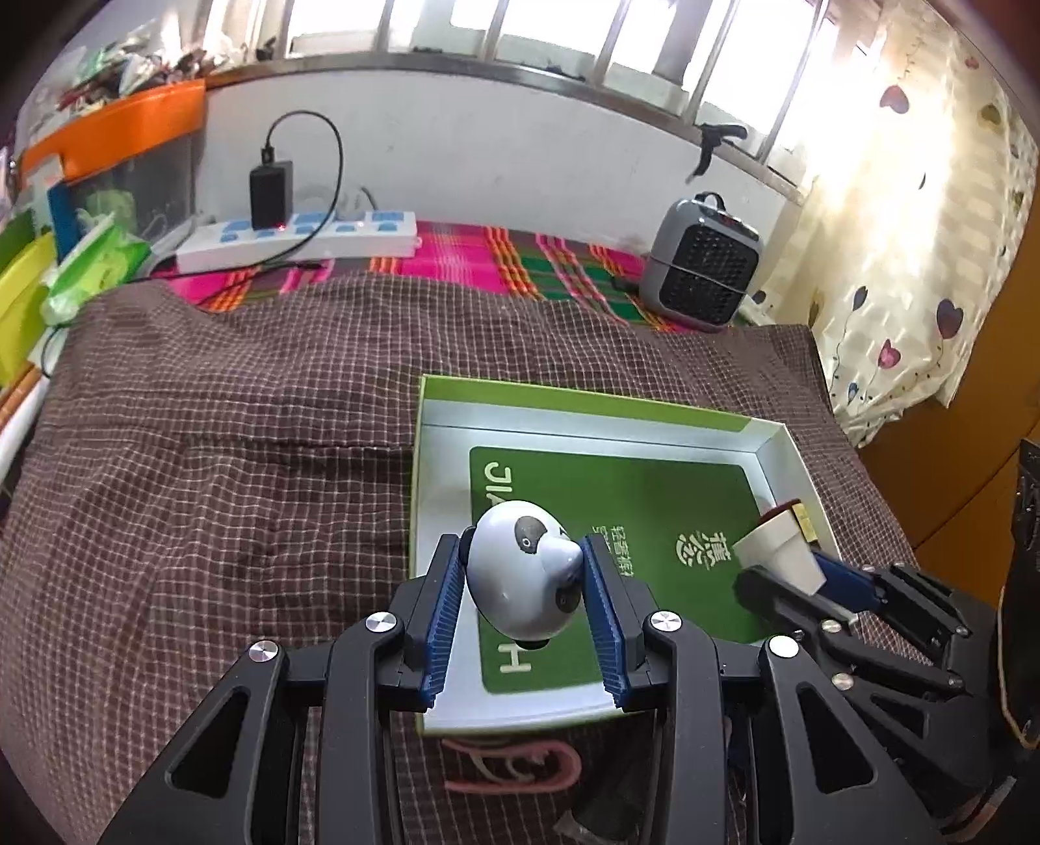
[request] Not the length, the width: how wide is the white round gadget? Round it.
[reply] Around 0.04 m across.
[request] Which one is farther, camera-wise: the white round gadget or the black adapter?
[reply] The more distant is the black adapter.
